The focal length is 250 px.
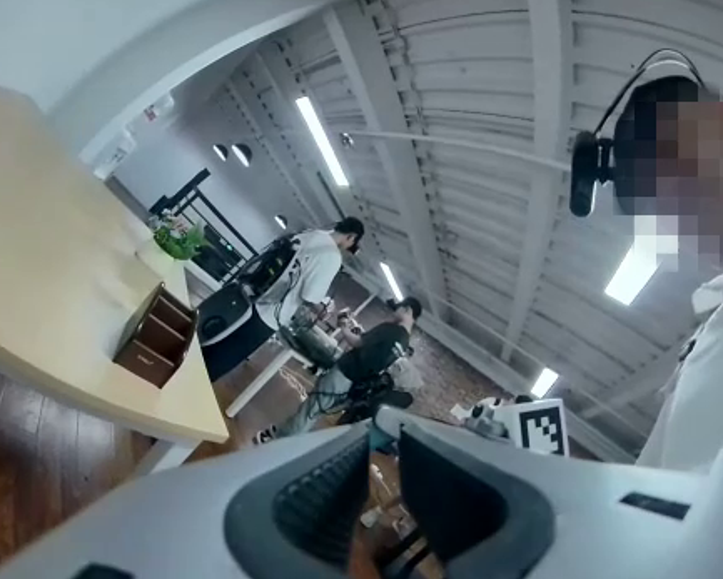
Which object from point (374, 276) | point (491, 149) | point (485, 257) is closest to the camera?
point (491, 149)

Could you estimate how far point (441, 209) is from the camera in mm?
2956

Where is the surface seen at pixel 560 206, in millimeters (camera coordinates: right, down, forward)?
(1594, -705, 1640)

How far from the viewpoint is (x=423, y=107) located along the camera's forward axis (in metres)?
2.008

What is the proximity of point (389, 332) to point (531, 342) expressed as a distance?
114.66 inches

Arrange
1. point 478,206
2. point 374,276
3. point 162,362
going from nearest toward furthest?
point 162,362 < point 478,206 < point 374,276

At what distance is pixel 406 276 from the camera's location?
4.758 m

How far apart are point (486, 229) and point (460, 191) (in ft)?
1.766

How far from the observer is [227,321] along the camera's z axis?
1.368m

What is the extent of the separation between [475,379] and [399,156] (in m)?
3.826

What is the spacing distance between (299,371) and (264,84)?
4.878 metres

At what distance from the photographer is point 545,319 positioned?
2.781 metres

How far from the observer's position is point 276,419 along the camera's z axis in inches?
83.55

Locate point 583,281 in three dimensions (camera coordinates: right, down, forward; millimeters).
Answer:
(2145, -105, 1915)

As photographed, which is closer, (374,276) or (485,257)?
(485,257)

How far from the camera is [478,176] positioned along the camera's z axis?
2.147 metres

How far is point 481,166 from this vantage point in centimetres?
202.8

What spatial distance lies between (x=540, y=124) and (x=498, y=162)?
792mm

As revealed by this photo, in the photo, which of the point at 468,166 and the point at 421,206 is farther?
the point at 421,206

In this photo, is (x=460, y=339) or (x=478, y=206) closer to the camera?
(x=478, y=206)

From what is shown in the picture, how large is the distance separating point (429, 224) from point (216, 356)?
291.6cm

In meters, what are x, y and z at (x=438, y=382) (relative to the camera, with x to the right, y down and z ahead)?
(1.358, 1.681, 4.183)

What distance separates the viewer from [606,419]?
8.103 ft
